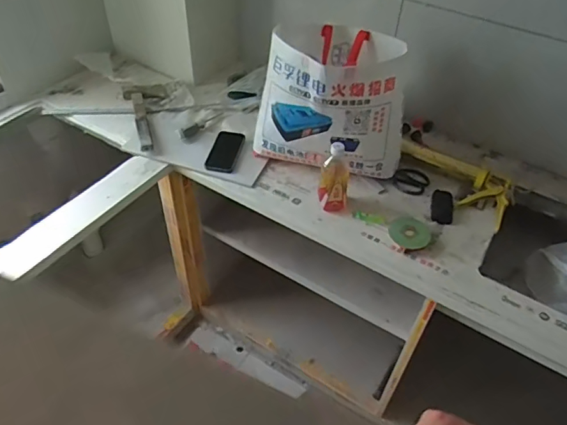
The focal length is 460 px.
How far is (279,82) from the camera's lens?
1090 mm

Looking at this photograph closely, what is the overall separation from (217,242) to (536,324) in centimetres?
100.2

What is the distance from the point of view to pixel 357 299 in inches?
56.92

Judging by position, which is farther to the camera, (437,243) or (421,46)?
(421,46)

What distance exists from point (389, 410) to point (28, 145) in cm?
149.8

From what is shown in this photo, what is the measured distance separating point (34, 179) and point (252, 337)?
982mm

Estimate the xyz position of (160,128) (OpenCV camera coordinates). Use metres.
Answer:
(-0.360, -0.246, 1.362)

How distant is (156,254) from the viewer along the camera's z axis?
1.946 m

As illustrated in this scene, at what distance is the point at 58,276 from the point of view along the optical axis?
1838 millimetres

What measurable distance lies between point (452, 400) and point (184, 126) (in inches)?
44.64

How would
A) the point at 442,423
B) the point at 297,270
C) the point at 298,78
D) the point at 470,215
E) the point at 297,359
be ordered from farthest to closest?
the point at 297,359 > the point at 297,270 > the point at 470,215 > the point at 298,78 > the point at 442,423

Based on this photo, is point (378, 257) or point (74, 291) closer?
point (378, 257)

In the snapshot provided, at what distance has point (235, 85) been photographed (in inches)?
58.42

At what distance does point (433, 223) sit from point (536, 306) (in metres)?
0.288

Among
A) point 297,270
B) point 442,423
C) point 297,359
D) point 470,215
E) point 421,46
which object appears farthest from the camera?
point 297,359

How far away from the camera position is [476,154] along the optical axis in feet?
4.701

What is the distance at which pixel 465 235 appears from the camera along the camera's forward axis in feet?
3.717

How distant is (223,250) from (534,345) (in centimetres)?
99.6

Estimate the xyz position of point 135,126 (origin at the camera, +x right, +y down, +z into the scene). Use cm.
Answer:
(-42.6, -24.9, 133.9)

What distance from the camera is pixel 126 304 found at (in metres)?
1.932

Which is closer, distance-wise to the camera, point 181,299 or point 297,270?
point 297,270

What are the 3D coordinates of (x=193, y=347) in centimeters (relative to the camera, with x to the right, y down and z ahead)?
(-35.6, 53.2, 183.1)

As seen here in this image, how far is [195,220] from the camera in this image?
151.5 centimetres
